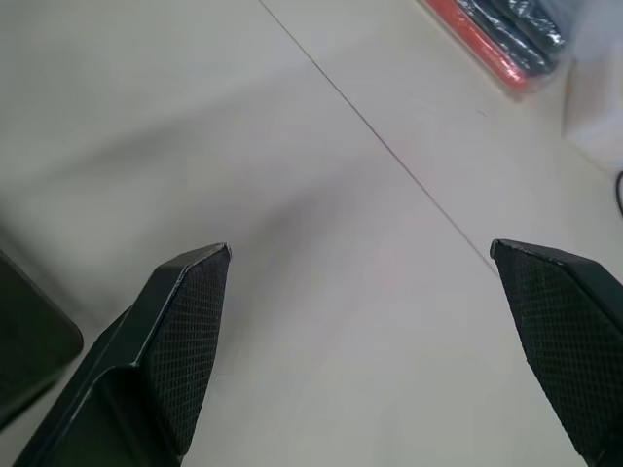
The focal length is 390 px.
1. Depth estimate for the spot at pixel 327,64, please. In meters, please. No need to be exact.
Around 0.36 meters
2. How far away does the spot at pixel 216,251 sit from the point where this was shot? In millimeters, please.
Around 97 millimeters
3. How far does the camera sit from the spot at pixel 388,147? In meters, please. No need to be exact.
Around 0.35 meters
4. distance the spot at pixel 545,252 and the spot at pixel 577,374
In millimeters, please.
Around 25 millimeters
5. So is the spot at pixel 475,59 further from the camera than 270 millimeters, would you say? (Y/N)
Y
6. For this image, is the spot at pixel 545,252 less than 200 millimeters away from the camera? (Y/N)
Y
